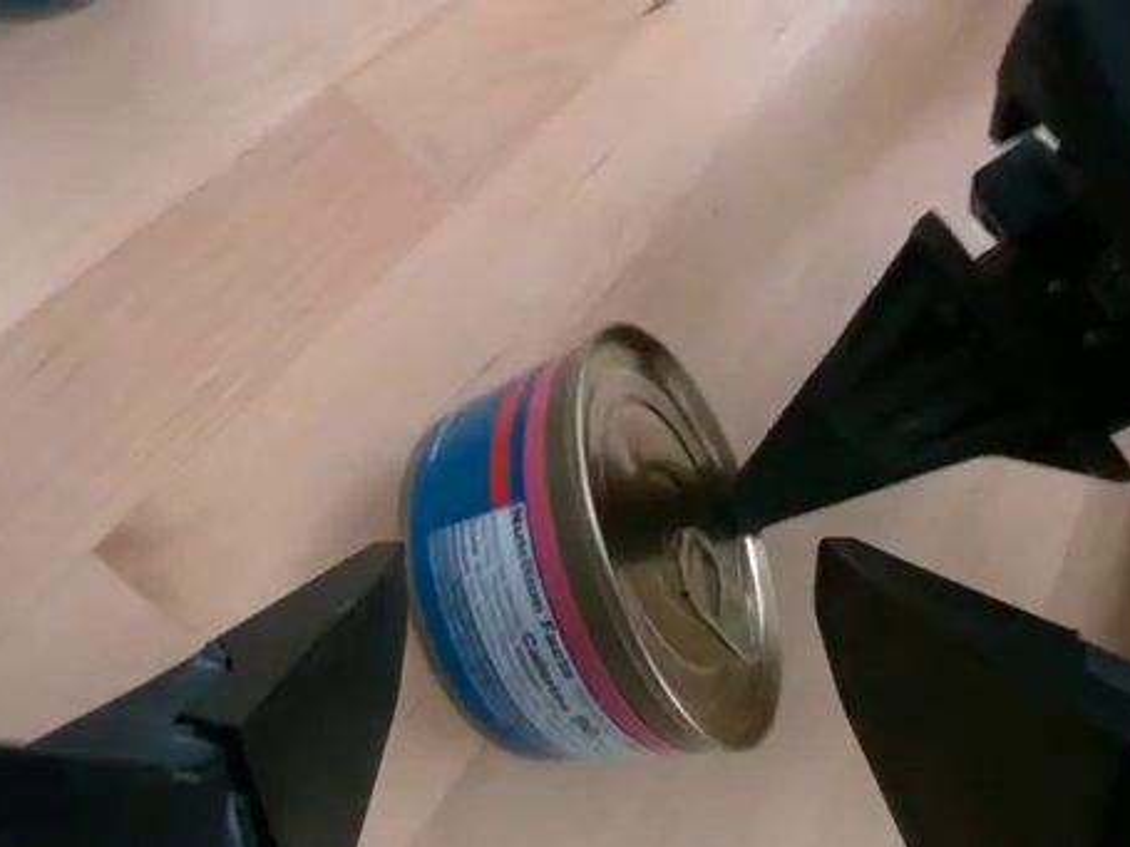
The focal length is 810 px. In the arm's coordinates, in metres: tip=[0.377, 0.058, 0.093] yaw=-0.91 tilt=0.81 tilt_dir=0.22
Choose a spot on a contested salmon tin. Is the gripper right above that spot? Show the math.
Contested salmon tin: pixel (587, 560)
Where the gripper would land: (417, 648)
Error right in the picture ≈ 0.018 m
Error up in the picture ≈ 0.013 m
Picture right, in the arm's axes = (cos(yaw), sin(yaw)) = (cos(-0.91), sin(-0.91)) = (0.614, -0.790)
Picture up, in the arm's axes = (-sin(yaw), cos(yaw)) = (0.790, 0.614)
Move = error right · picture right + error up · picture up = 0.018 · (0.614, -0.790) + 0.013 · (0.790, 0.614) = (0.021, -0.006) m
Target = tip + move = (0.377, 0.058) + (0.021, -0.006) = (0.398, 0.052) m
Distance to move = √(0.021² + (-0.006)²) = 0.022 m
Lined up (within 0.02 m)? 0.022 ≥ 0.02, so no
